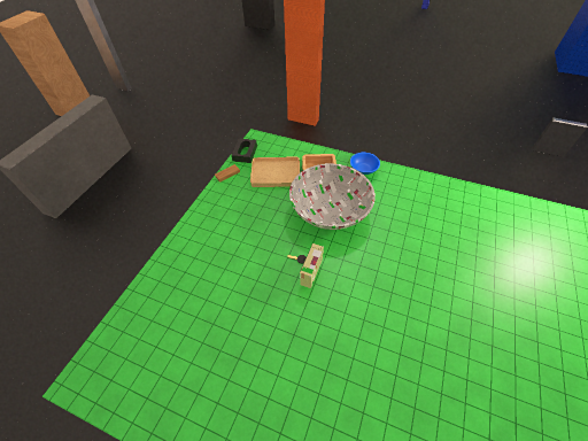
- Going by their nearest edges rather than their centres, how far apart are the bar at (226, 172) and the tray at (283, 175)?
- 3.5 cm
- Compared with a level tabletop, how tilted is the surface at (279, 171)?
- 0 deg
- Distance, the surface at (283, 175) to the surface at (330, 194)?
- 14.9 cm
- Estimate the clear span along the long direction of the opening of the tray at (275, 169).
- 13.2 cm
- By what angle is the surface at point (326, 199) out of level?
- 0 deg
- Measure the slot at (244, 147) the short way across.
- 2.8 cm
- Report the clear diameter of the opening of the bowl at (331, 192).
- 19.7 cm
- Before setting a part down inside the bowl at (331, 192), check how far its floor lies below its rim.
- 5.7 cm
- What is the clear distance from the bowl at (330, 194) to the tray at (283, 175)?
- 3.0 cm
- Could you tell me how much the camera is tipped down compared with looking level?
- 52 deg
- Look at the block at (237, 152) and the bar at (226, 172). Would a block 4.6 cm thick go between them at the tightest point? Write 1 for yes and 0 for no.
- 0
